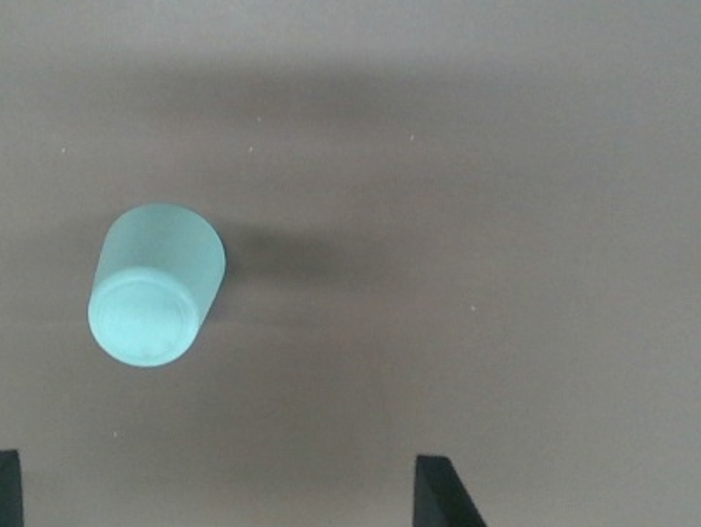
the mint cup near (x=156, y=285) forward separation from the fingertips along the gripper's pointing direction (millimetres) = 172
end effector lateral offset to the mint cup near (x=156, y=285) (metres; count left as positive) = 0.04
